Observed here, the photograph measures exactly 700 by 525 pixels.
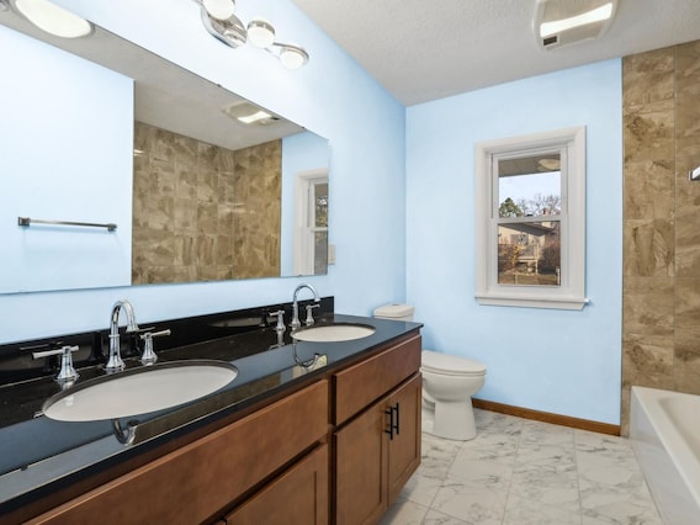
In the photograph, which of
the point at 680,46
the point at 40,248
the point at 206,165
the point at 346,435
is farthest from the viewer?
the point at 680,46

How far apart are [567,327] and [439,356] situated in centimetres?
90

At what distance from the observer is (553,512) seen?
1.64 meters

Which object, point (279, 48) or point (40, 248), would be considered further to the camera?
point (279, 48)

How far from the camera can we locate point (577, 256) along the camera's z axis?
2.42m

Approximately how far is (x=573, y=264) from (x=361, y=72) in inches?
76.6

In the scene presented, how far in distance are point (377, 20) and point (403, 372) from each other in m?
1.86

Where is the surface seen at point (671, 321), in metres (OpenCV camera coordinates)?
(1.96, 0.36, 2.18)

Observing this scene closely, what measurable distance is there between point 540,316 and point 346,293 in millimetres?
1411

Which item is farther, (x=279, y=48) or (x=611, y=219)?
(x=611, y=219)

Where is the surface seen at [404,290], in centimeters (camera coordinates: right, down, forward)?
(47, 23, 305)

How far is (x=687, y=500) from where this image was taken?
1347mm

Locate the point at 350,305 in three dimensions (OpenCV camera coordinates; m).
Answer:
(0.01, 0.27, 2.32)

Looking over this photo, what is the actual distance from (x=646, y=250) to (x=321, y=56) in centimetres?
230

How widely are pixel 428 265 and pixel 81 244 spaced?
7.79 ft

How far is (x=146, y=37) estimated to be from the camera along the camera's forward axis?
1.23 meters

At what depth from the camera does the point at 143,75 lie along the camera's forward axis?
4.09 feet

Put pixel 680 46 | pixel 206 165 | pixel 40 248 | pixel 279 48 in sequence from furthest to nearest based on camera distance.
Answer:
pixel 680 46 > pixel 279 48 > pixel 206 165 > pixel 40 248

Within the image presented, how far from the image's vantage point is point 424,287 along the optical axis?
299cm

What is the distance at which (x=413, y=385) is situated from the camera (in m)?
1.68

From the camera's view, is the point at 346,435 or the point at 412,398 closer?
the point at 346,435

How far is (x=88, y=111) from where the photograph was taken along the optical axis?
1099 mm

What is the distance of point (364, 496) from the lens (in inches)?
51.1
